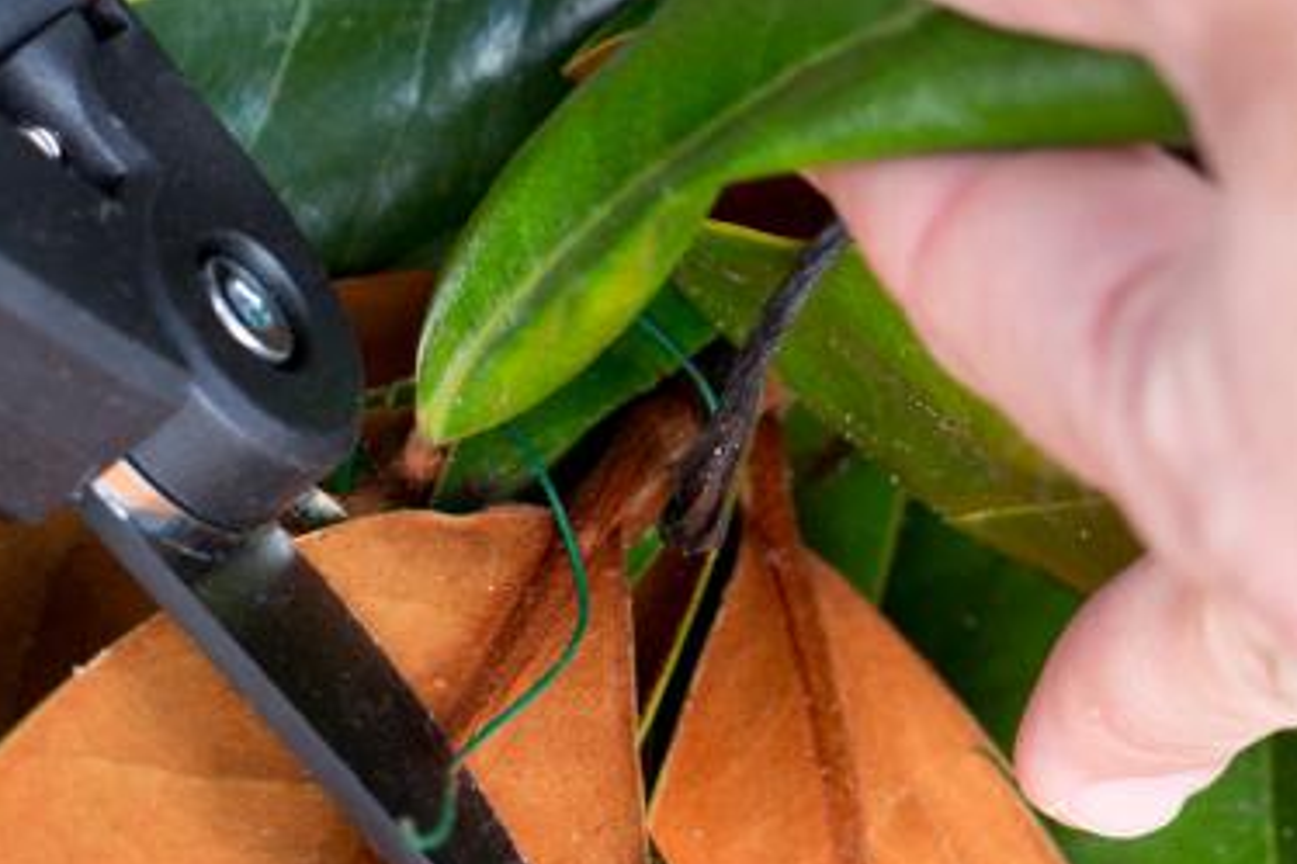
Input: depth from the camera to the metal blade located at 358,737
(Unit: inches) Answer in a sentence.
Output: Seen from the camera, the metal blade located at 358,737 lies at a depth of 18 inches.
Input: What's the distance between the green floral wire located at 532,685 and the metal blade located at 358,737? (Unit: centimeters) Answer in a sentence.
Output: The straight-line distance between the green floral wire located at 532,685 and the metal blade located at 358,737 is 4 centimeters.
